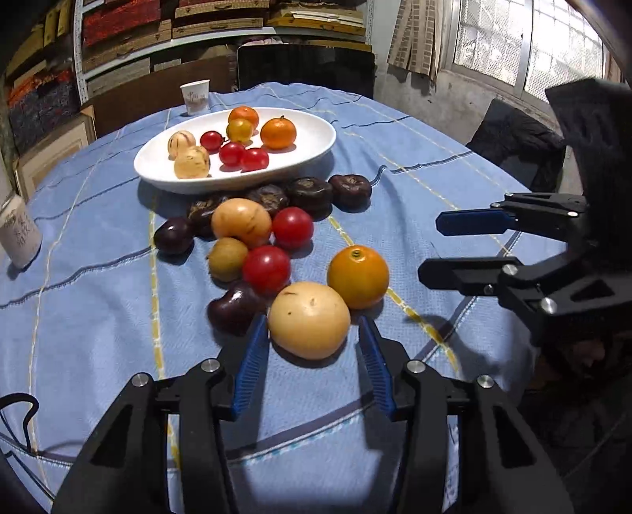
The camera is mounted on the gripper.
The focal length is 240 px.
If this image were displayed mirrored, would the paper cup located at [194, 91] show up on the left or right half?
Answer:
right
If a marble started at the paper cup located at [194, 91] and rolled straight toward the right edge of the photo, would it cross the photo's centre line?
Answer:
yes
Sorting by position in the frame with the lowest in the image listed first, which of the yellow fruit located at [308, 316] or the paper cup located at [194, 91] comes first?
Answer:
the yellow fruit
